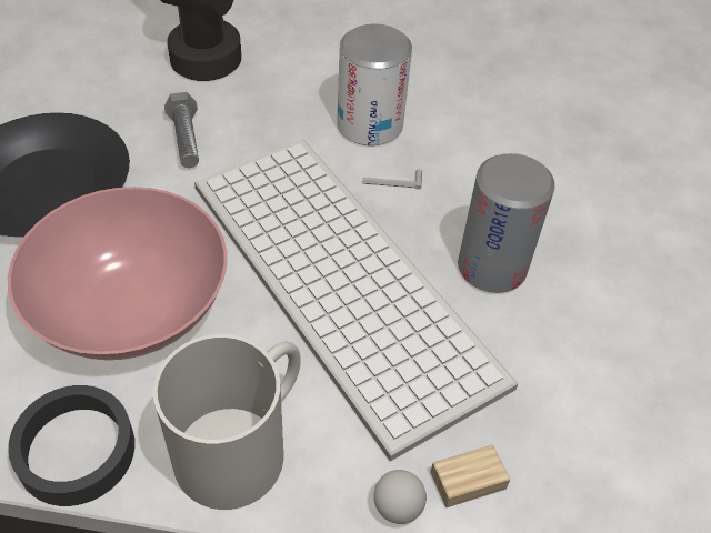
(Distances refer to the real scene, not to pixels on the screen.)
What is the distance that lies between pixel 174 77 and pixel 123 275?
307 mm

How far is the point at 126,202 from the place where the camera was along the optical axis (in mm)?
772

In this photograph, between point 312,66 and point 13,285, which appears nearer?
point 13,285

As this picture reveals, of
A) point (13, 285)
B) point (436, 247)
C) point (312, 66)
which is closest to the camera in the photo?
point (13, 285)

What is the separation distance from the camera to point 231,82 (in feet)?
3.18

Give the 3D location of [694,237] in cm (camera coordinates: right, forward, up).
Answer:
(33.6, 84.1, 2.9)

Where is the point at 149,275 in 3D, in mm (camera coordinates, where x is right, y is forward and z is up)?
(-195, 773, -9)

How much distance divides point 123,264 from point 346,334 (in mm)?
227

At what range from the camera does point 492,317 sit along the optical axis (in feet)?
2.51

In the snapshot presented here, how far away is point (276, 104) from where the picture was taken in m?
0.94

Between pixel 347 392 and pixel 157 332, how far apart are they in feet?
0.59

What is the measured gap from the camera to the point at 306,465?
0.66 metres

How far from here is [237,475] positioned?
1.951 feet

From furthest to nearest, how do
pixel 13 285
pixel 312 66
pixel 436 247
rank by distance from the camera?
1. pixel 312 66
2. pixel 436 247
3. pixel 13 285

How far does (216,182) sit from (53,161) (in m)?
0.18

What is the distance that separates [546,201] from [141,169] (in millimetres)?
425

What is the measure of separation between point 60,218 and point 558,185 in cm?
50.2

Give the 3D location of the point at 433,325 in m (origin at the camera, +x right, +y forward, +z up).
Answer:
(0.069, 0.739, -0.053)

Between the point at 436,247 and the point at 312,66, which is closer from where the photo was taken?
the point at 436,247

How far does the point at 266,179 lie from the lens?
0.84 meters

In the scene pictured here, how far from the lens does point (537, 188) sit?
701 mm

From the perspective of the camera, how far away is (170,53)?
95.8 cm
